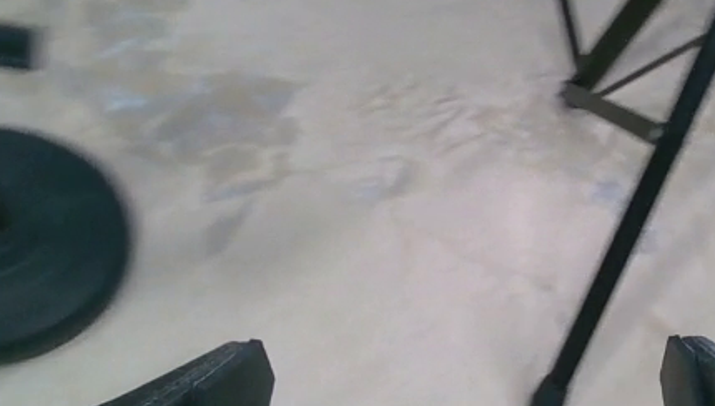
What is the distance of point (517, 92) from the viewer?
0.469 meters

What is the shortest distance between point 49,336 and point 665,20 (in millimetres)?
473

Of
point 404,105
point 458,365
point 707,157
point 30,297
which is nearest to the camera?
point 30,297

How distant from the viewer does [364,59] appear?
0.453 m

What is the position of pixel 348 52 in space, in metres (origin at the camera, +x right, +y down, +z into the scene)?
(-0.003, -0.092, 0.452)

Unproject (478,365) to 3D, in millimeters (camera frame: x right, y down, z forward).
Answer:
(63, 85, 368)

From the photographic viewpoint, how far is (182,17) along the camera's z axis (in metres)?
0.438

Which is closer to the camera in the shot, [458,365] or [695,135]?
[458,365]

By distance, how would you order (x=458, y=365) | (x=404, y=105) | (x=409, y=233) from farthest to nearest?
(x=404, y=105), (x=409, y=233), (x=458, y=365)

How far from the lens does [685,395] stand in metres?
0.125

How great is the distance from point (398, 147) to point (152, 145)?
0.429 ft

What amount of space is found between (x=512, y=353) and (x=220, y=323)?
0.150 meters

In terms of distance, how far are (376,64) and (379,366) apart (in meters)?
0.192

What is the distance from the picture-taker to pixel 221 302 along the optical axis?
1.180 feet

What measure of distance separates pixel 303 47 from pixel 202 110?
0.076 meters

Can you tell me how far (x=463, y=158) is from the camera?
43.1 centimetres

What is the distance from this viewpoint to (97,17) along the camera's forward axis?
0.425 meters

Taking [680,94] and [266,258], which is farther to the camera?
[266,258]

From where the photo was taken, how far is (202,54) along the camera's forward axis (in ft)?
1.406

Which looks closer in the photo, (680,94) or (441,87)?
(680,94)

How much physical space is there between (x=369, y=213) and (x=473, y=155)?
80 mm

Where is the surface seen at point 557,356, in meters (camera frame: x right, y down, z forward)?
(0.100, 0.077, 0.342)

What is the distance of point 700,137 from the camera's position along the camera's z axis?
48.8cm
